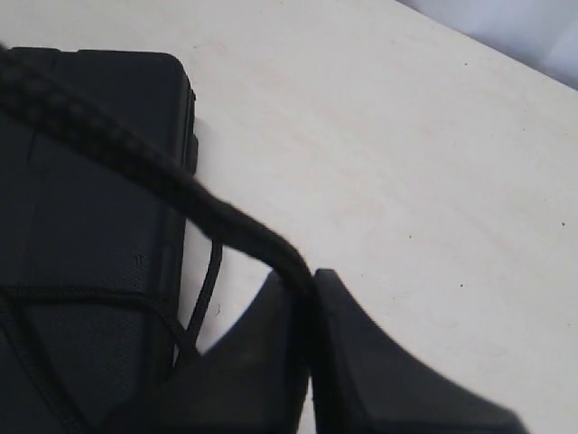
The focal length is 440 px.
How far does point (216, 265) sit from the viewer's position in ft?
0.900

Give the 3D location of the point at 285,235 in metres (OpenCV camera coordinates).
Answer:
(-0.001, 0.024, 0.290)

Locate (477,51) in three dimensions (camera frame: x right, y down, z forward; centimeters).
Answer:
(15.7, -12.2, 37.3)

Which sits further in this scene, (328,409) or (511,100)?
(511,100)

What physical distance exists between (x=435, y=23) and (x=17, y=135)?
32.8 cm

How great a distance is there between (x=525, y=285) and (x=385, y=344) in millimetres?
251

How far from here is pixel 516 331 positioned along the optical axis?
27.5 centimetres

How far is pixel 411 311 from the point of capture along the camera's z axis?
0.275 m

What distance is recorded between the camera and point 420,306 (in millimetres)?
277

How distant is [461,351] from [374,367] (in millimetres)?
226

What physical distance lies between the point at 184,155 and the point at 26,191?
81mm

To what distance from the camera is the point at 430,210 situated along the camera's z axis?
306mm

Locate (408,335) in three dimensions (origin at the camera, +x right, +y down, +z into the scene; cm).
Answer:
(7.2, 8.2, 26.8)

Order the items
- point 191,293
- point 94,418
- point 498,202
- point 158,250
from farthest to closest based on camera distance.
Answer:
point 498,202, point 191,293, point 158,250, point 94,418

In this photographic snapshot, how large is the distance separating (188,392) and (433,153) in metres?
0.298

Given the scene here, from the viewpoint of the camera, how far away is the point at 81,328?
19.9 cm

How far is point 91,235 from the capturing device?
0.714ft

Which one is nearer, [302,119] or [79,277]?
[79,277]

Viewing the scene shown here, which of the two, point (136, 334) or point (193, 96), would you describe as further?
point (193, 96)

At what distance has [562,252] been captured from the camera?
0.300 metres

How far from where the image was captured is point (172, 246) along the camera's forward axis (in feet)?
0.746

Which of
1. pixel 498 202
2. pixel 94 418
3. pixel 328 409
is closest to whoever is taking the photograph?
pixel 328 409

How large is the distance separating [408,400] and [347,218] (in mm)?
242
